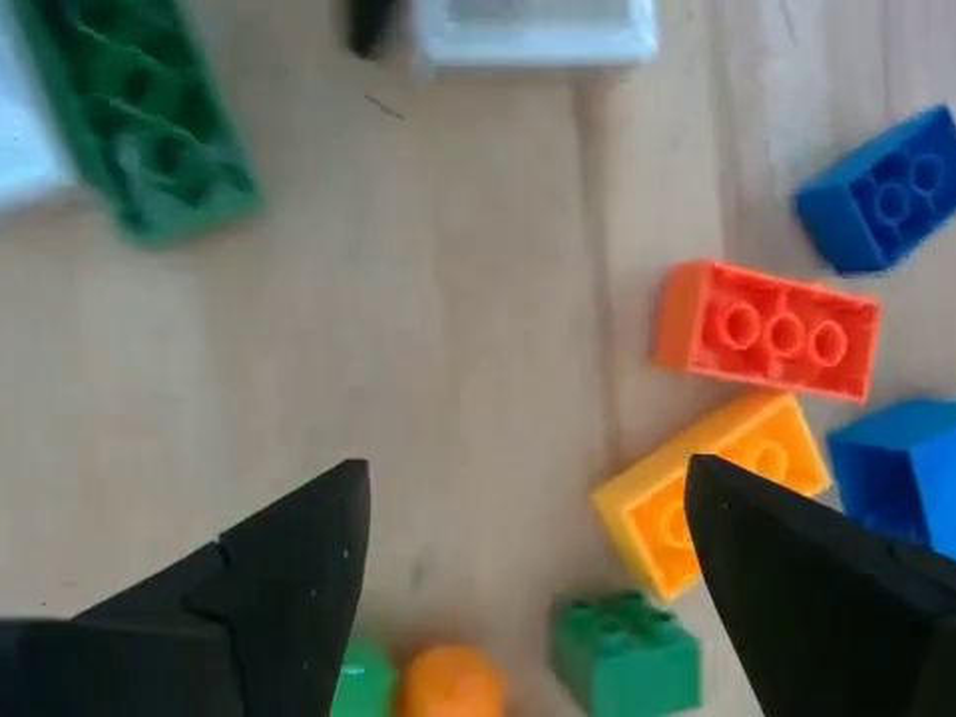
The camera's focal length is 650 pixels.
Say the depth of the orange brick at column 759, row 329. [mm] Digits only.
184
How long is the orange brick at column 759, row 329 from one end to the other in mm? Digits only.
66
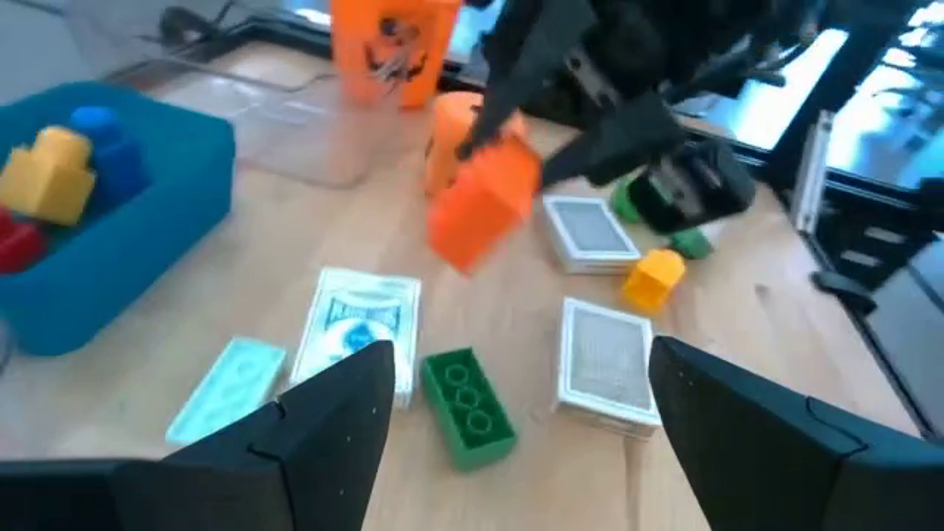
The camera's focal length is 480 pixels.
Say the depth of the green brick at column 477, row 428. [mm] Digits only.
262
How long is the green brick at column 477, row 428 from one end to the other in mm? Digits only.
66
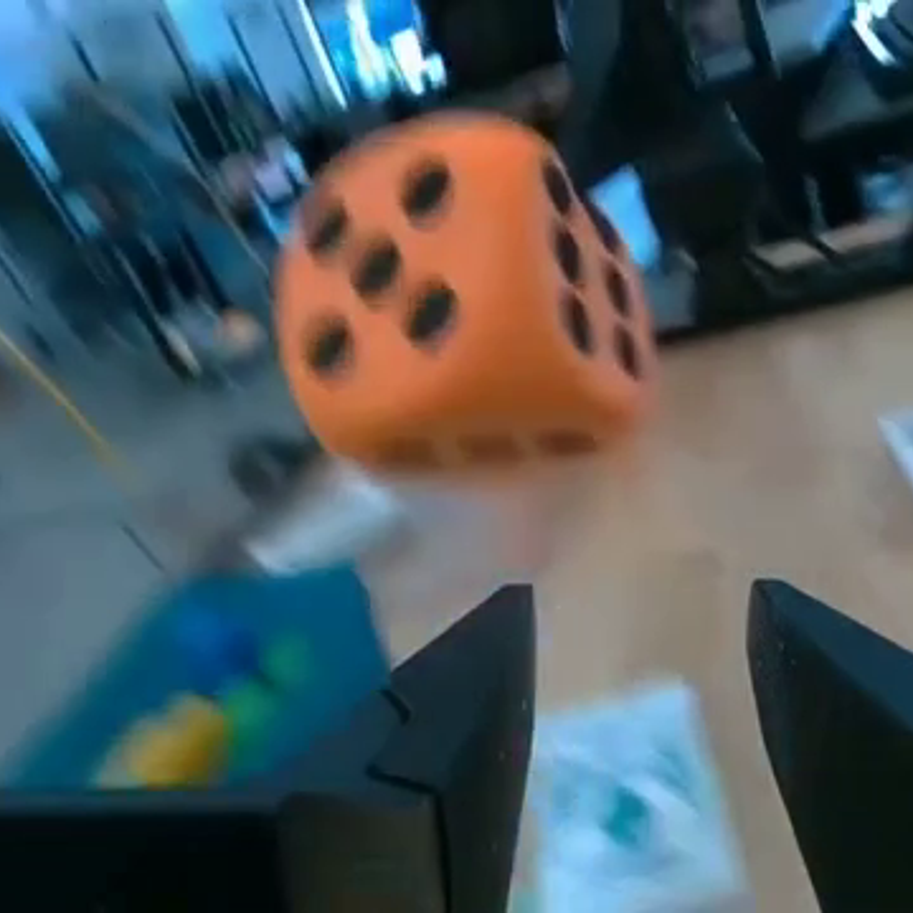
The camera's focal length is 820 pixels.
Say the depth of the orange dotted foam die at column 465, row 338. [mm] Digits only.
190
